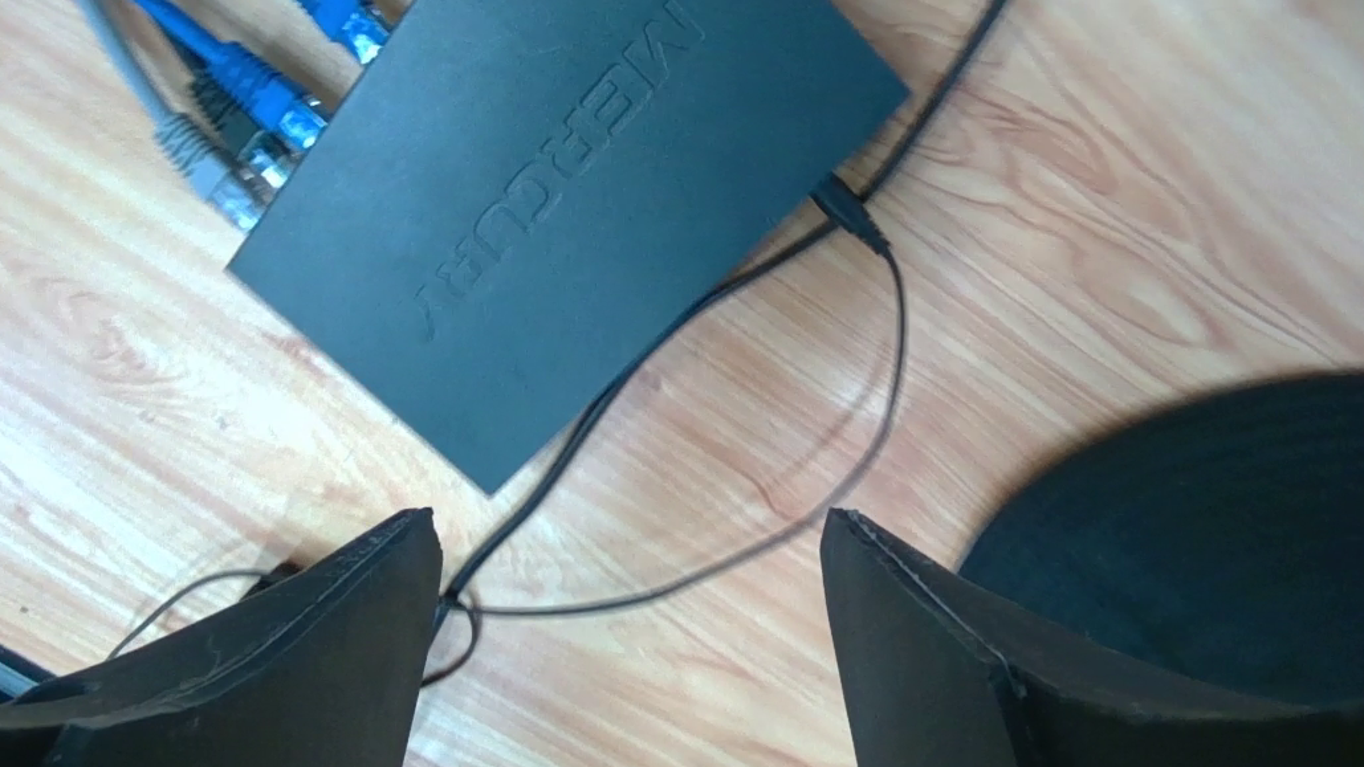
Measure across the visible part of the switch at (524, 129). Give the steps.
True span ≈ 9.8 cm
Edges: (410, 10), (693, 304)
Apparent span = √((693 − 410)² + (304 − 10)²) = 408 px
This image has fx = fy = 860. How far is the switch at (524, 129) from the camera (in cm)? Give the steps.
Depth = focal length × true span ÷ apparent span = 860 × 9.8 ÷ 408 = 20.7 cm
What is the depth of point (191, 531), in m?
0.311
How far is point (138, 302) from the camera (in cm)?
27.4
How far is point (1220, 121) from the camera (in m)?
0.209
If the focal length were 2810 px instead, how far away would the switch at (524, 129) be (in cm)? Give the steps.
Depth = focal length × true span ÷ apparent span = 2810 × 9.8 ÷ 408 = 67.5 cm
